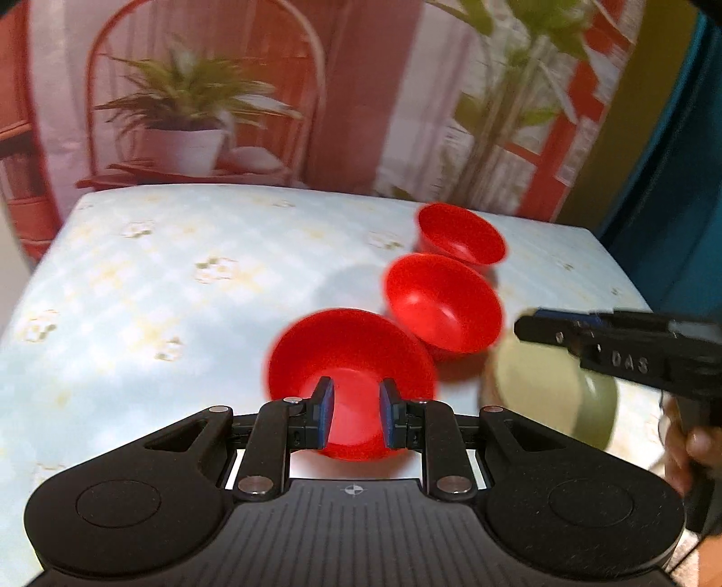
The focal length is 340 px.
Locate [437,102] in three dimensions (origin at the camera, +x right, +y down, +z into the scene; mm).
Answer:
(130, -310, 449)

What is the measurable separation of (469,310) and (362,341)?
0.125 metres

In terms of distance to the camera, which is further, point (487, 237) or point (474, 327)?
point (487, 237)

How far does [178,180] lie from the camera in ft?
1.645

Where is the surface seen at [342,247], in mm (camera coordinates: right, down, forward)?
(-14, -63, 394)

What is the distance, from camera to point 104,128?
40.0 centimetres

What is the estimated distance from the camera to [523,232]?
524mm

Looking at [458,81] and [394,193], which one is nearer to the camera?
[458,81]

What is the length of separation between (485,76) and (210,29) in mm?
417

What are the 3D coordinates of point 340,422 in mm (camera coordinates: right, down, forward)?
(-11, 93, 245)

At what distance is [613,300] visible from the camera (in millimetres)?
448

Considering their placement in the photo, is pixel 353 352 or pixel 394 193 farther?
pixel 394 193

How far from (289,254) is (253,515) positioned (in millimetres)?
338

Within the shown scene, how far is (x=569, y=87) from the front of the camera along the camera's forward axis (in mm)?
401

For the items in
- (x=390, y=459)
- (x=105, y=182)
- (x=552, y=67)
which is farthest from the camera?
(x=105, y=182)

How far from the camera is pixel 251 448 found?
7.2 centimetres

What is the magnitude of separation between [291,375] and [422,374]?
0.098m

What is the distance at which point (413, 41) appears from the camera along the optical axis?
369mm

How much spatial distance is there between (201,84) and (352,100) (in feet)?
0.772

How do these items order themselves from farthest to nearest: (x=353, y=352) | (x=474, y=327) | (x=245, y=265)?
1. (x=245, y=265)
2. (x=474, y=327)
3. (x=353, y=352)

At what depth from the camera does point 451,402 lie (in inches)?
11.09

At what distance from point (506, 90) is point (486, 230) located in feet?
0.858

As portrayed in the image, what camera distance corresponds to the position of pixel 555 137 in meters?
0.481
